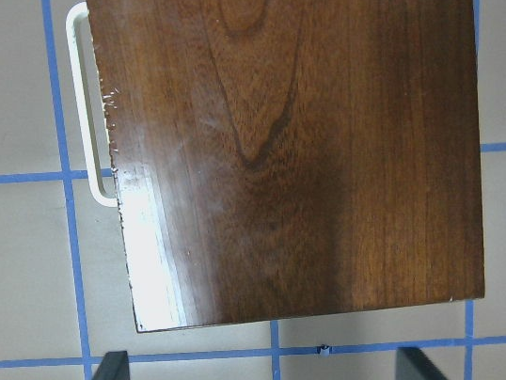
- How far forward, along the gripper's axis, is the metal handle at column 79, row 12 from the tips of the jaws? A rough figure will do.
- Roughly 8 inches ahead of the tips.
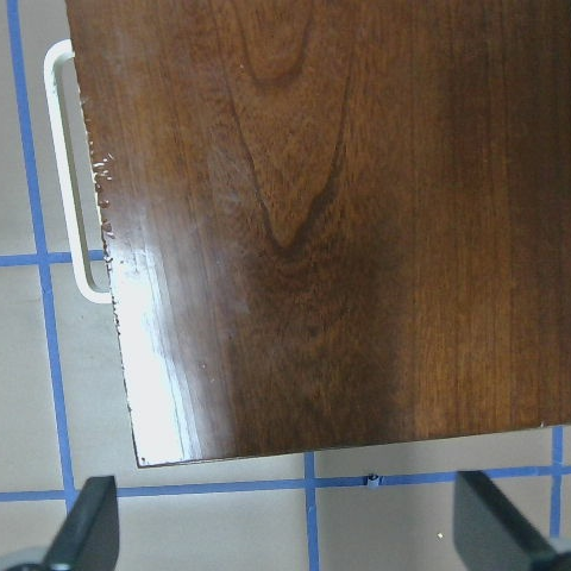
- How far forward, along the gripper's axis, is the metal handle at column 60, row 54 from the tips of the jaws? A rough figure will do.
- Roughly 8 inches ahead of the tips.
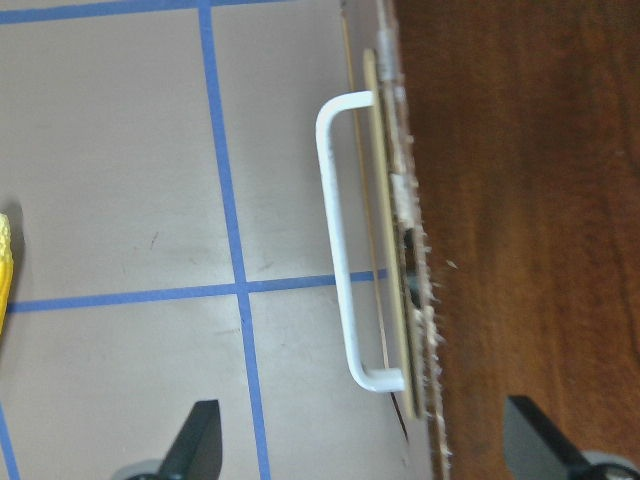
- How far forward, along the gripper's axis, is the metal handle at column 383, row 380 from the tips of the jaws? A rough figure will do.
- Roughly 4 inches ahead of the tips.
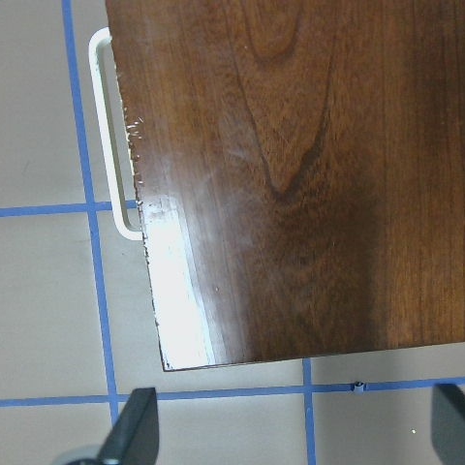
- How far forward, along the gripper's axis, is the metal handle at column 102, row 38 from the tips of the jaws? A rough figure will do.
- Roughly 8 inches ahead of the tips.
